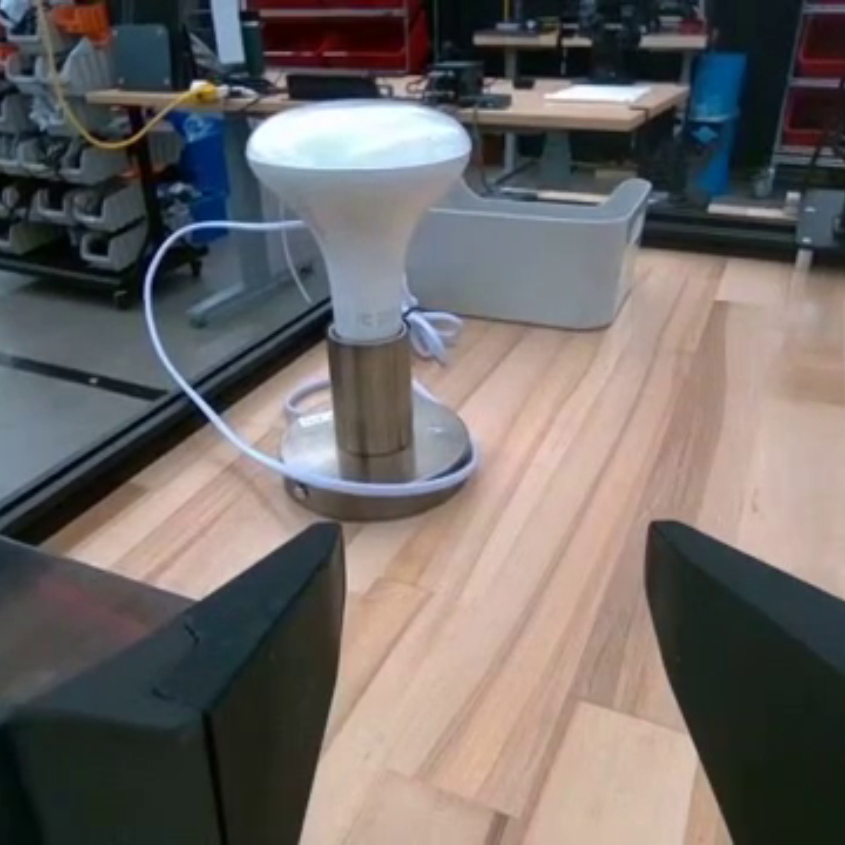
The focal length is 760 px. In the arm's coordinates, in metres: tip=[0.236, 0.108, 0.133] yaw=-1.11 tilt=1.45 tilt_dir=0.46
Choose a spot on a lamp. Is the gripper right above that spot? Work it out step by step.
Lamp: at (362, 160)
Going straight down, the gripper lands: below the picture
Error right in the picture ≈ -0.037 m
Error up in the picture ≈ 0.217 m
Picture right, in the arm's axes = (cos(yaw), sin(yaw)) = (cos(-1.11), sin(-1.11)) = (0.445, -0.896)
Picture up, in the arm's axes = (-sin(yaw), cos(yaw)) = (0.896, 0.445)
Move = error right × picture right + error up × picture up = -0.037 × (0.445, -0.896) + 0.217 × (0.896, 0.445) = (0.178, 0.130) m
New position = tip + move = (0.236, 0.108) + (0.178, 0.130) = (0.414, 0.238) m
Length of the move = √(0.178² + 0.130²) = 0.220 m
Lined up (within 0.02 m)? 0.220 ≥ 0.02, so no
